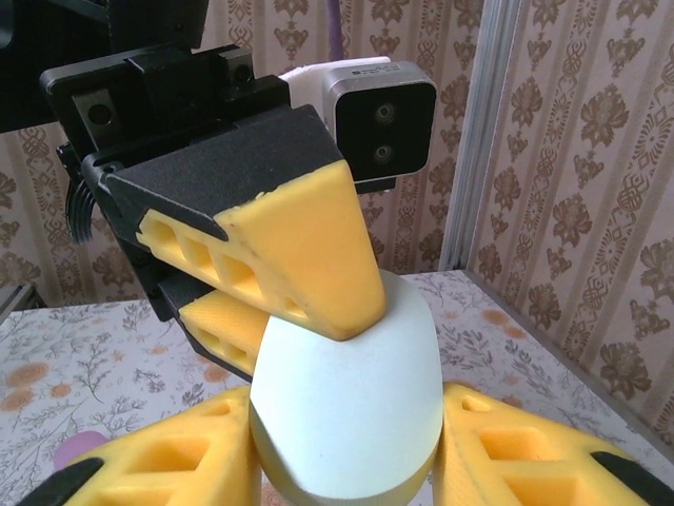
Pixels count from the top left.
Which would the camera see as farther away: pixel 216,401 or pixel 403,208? Pixel 403,208
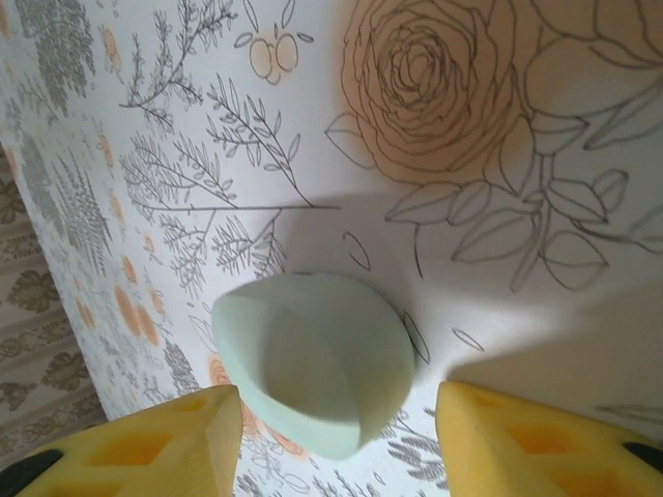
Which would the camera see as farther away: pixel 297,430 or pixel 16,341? Pixel 16,341
